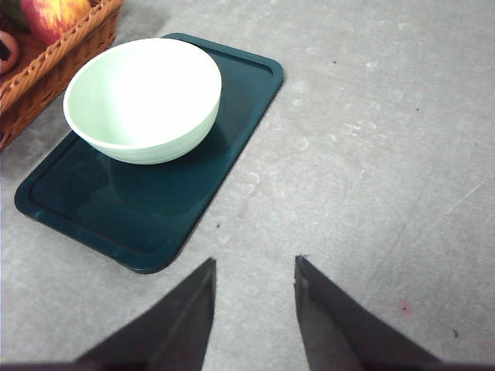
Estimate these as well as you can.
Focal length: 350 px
**Can you estimate how wide the pale green bowl actually is?**
13.1 centimetres.

**Out of the pale green bowl and the black tray, which is closer in?**
The black tray.

